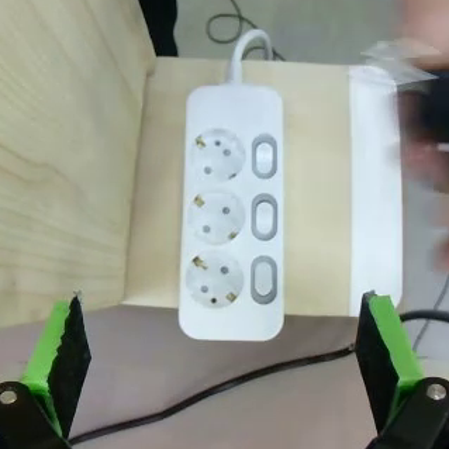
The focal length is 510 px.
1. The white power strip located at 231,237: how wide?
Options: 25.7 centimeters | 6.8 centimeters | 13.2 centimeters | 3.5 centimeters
6.8 centimeters
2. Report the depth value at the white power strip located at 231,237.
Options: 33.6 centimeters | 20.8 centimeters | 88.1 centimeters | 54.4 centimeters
33.6 centimeters
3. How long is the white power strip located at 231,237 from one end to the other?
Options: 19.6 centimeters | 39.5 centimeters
19.6 centimeters
